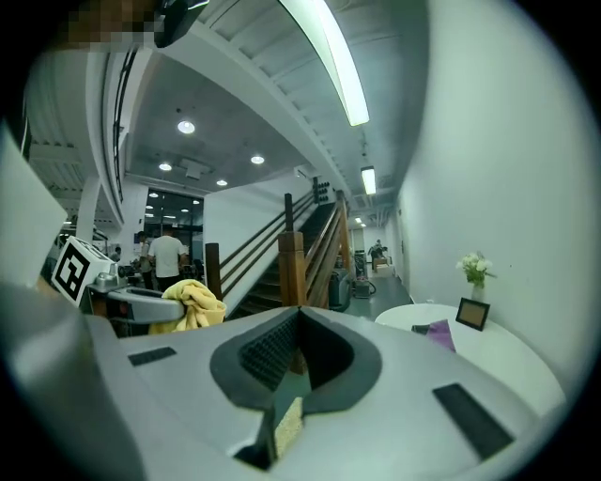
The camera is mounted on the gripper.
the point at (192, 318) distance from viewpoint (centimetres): 16
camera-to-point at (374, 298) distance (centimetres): 219
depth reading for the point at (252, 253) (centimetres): 217
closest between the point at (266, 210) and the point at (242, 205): point at (242, 205)
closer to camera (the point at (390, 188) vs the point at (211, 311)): point at (211, 311)
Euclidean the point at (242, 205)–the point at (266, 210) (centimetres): 50
